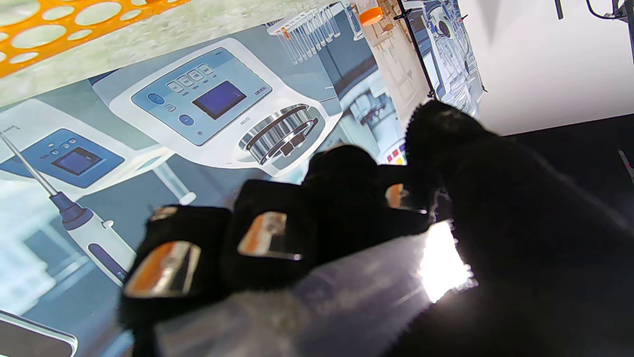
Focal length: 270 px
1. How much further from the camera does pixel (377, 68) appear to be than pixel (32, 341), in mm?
It's 940 mm deeper.
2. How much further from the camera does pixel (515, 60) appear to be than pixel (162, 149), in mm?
It's 2334 mm deeper.
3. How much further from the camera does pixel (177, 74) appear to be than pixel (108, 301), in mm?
It's 146 mm deeper.
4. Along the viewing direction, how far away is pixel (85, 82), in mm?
The depth is 478 mm.
